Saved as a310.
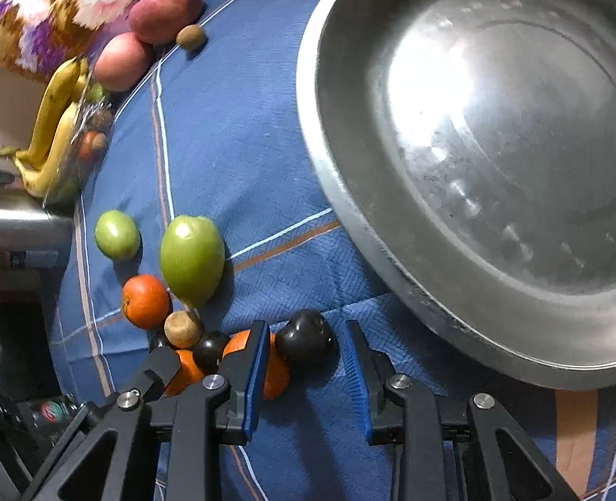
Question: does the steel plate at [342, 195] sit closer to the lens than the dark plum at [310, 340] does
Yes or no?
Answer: Yes

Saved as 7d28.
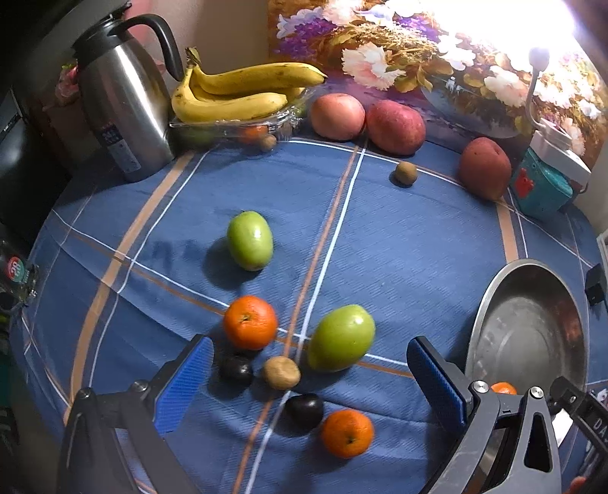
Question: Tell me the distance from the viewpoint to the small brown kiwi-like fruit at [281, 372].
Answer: The small brown kiwi-like fruit at [281, 372] sits about 14.4 centimetres away.

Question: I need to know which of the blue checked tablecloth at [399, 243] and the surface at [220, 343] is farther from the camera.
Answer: It's the blue checked tablecloth at [399, 243].

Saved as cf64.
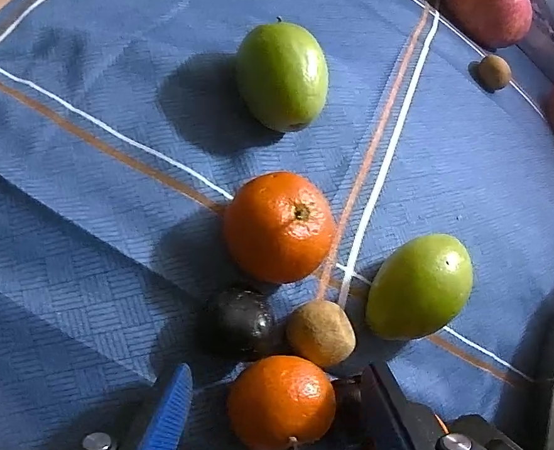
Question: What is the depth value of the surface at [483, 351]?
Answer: Estimated at 17.5 centimetres.

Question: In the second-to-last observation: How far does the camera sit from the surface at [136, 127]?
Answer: About 19.9 centimetres from the camera.

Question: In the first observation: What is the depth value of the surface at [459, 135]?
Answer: Roughly 10.5 centimetres from the viewpoint.

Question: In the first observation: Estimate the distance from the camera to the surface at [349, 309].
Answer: Around 12.7 centimetres.

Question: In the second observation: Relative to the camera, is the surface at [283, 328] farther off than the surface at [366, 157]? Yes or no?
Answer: No

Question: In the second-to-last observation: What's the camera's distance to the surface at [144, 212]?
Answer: 23.4 centimetres or so.

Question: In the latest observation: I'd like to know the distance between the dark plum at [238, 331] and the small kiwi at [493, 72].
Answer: Looks like 24.8 centimetres.

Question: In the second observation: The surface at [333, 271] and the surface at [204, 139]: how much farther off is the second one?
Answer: Around 6.3 centimetres, I think.

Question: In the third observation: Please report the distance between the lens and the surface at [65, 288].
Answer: Roughly 12.0 centimetres from the viewpoint.

